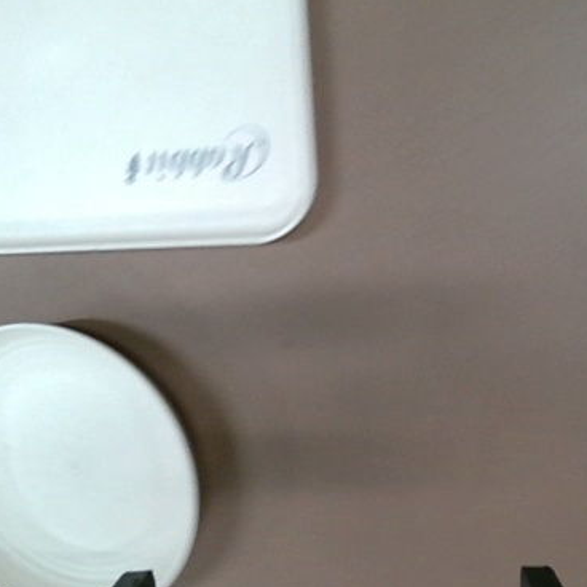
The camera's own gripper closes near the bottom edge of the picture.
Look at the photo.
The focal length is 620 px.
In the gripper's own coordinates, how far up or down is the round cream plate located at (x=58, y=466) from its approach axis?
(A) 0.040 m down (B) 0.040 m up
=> (A) 0.040 m down
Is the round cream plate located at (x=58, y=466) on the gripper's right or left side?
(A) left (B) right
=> (A) left
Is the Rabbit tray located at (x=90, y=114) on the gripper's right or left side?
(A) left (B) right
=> (A) left
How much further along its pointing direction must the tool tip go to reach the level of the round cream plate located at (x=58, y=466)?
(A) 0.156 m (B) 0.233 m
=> (B) 0.233 m
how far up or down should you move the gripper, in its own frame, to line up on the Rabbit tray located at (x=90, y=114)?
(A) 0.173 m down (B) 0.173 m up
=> (B) 0.173 m up
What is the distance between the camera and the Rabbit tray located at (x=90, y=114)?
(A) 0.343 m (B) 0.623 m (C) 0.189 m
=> (A) 0.343 m
